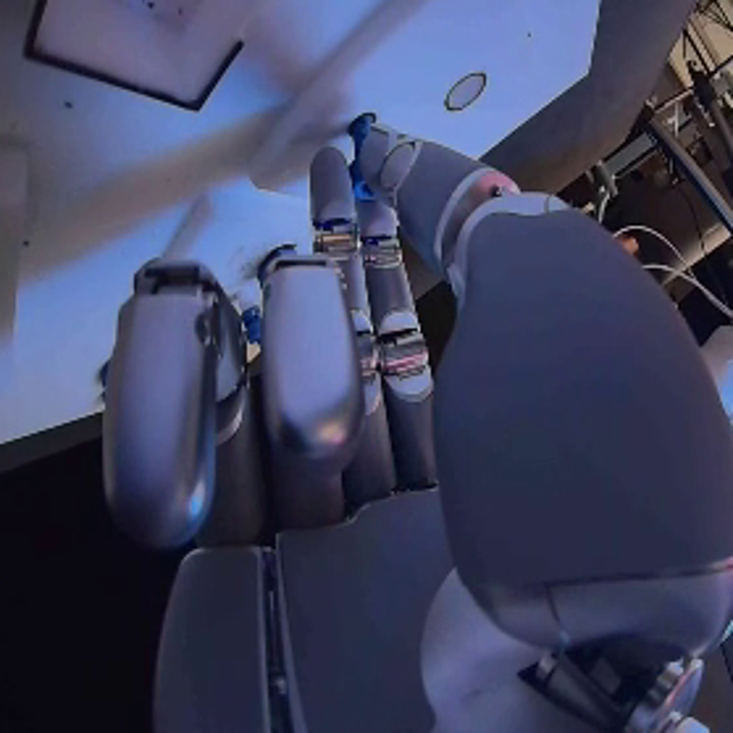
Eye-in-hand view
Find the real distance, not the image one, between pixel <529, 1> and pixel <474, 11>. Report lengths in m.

About 0.032m apart.

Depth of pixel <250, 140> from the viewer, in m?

The depth is 0.112m.

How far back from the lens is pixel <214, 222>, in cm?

The depth is 14.1cm.

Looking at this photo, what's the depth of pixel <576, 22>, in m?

The depth is 0.120m.

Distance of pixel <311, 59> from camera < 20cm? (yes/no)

yes

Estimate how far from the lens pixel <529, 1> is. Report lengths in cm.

Pixel <529, 1> sits about 9.8cm away.

